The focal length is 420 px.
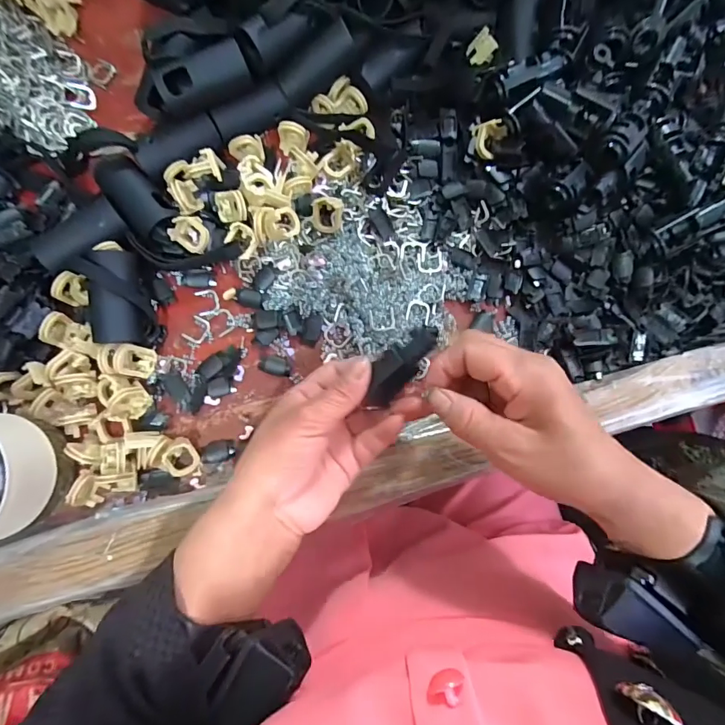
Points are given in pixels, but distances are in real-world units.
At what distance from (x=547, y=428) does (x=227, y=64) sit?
30.1cm

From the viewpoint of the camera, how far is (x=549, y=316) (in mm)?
327

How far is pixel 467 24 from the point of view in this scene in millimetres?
335

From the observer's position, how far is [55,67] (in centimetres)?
32.0

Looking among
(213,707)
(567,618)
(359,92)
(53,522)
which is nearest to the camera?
(213,707)

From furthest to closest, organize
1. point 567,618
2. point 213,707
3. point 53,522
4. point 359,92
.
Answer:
1. point 359,92
2. point 53,522
3. point 567,618
4. point 213,707

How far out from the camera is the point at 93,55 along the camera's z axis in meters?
0.33

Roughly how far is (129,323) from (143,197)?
0.09m

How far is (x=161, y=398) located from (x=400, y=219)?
22.7 centimetres

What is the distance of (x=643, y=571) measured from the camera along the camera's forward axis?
22.8cm

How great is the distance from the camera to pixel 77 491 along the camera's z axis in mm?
280

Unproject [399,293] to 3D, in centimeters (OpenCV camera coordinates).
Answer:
(2.8, -5.2, 31.6)

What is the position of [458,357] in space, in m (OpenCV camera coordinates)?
(0.050, -0.002, 0.220)

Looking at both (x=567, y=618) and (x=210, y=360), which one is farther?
(x=210, y=360)

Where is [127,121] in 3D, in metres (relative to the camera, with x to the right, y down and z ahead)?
(-0.186, -0.191, 0.333)

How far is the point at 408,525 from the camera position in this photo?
0.38 meters

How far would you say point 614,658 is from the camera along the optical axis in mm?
212

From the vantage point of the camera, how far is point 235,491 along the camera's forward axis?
219 millimetres

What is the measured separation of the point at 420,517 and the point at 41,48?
1.606 feet

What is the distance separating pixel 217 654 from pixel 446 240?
304mm

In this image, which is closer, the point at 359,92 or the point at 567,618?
the point at 567,618

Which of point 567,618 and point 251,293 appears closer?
point 567,618

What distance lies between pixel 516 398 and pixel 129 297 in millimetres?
253
